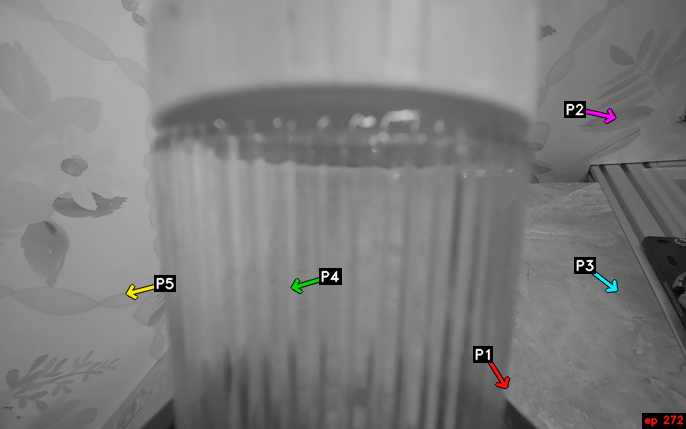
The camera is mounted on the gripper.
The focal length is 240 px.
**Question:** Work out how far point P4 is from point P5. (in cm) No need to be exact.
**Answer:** about 53 cm

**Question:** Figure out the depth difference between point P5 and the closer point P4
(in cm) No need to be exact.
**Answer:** about 37 cm

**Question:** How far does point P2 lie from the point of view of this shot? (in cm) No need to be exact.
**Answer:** about 44 cm

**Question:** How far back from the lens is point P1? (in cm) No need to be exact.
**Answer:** about 28 cm

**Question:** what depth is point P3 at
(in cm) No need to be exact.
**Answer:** about 32 cm

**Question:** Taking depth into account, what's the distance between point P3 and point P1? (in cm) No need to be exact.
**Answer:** about 20 cm

